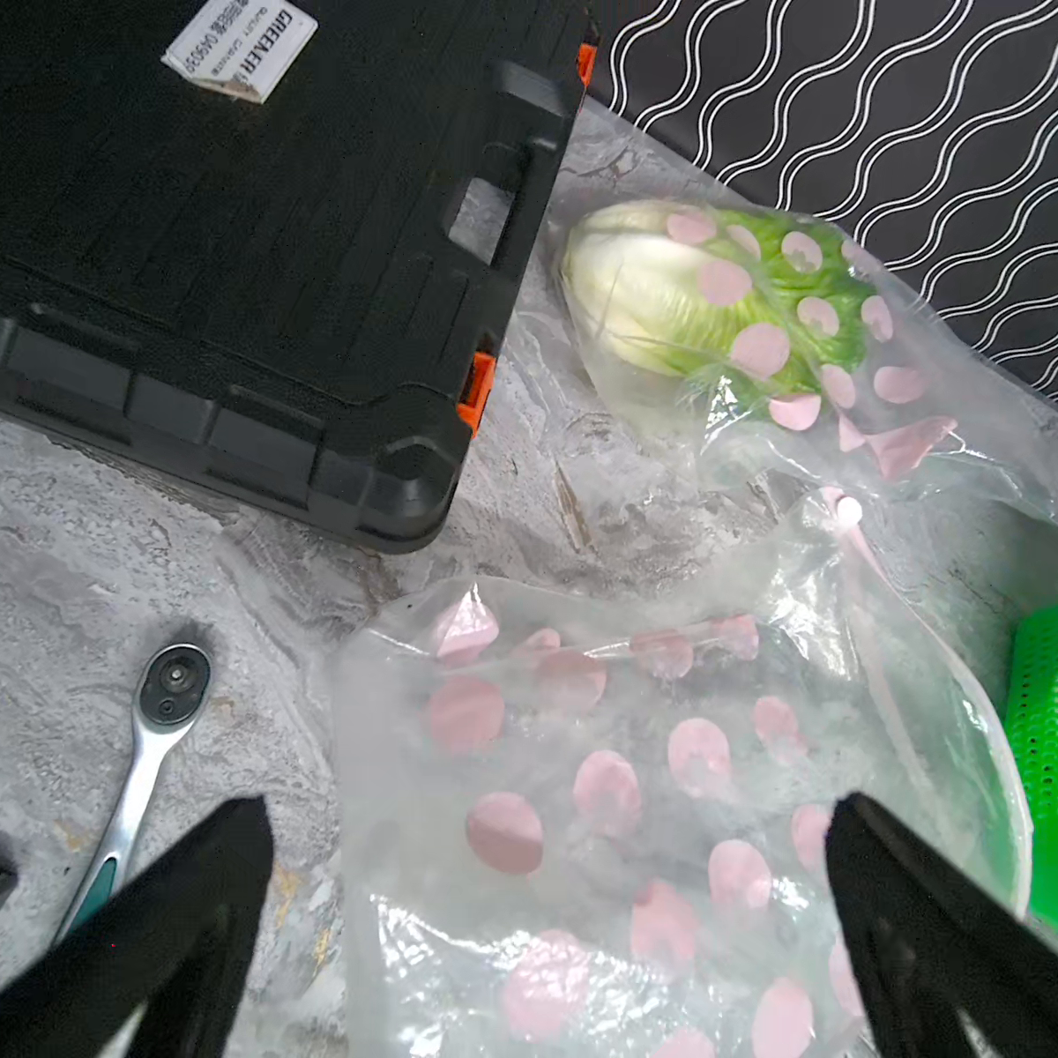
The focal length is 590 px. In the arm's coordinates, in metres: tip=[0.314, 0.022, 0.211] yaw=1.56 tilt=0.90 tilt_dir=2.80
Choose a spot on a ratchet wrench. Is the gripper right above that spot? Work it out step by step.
Ratchet wrench: pixel (152, 761)
Going straight down, the gripper lands at: (389, 775)
Error right in the picture ≈ -0.091 m
Error up in the picture ≈ 0.007 m
Picture right, in the arm's axes = (cos(yaw), sin(yaw)) = (cos(1.56), sin(1.56)) = (0.011, 1.000)
Picture up, in the arm's axes = (-sin(yaw), cos(yaw)) = (-1.000, 0.011)
Move = error right · picture right + error up · picture up = -0.091 · (0.011, 1.000) + 0.007 · (-1.000, 0.011) = (-0.008, -0.091) m
Goal = tip + move = (0.314, 0.022) + (-0.008, -0.091) = (0.306, -0.069) m
Length of the move = √((-0.008)² + (-0.091)²) = 0.091 m
Lined up (within 0.02 m)? 0.091 ≥ 0.02, so no
